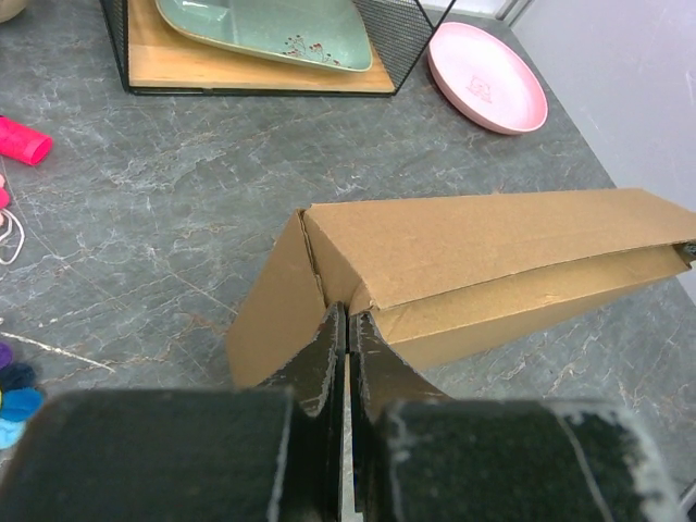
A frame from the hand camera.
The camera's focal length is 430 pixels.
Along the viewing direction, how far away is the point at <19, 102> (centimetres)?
Its depth is about 32.4 cm.

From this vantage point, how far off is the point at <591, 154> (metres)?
It's roughly 0.662 m from the lens.

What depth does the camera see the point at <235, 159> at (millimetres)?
The camera is 383 mm from the point at <235, 159>.

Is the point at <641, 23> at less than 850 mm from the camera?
yep

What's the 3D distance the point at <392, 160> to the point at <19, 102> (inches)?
It's about 13.1 in.

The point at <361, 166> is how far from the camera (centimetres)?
I'd say 44.4 cm.

